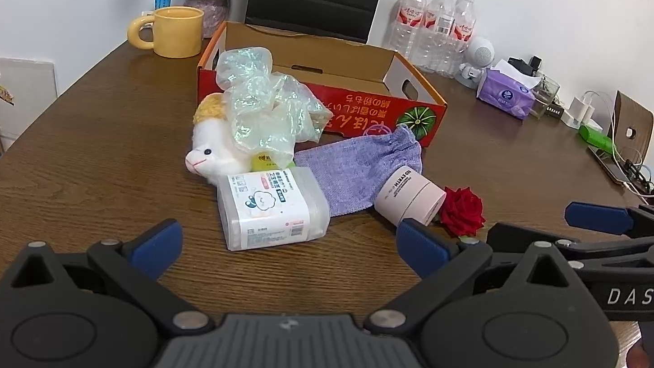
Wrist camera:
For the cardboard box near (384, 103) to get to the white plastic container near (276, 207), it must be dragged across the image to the left.
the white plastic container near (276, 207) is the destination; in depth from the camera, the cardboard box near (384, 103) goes closer
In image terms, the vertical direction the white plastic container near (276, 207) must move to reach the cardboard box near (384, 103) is up.
